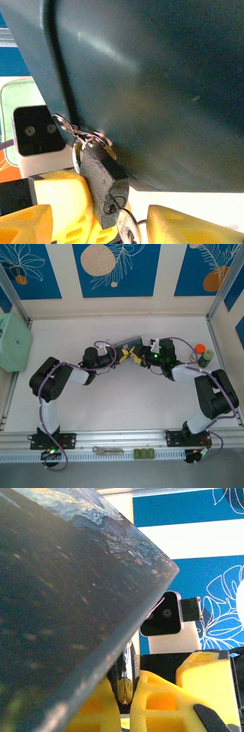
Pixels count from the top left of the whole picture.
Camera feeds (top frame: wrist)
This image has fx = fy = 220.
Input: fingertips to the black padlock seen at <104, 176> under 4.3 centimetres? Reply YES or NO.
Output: YES.
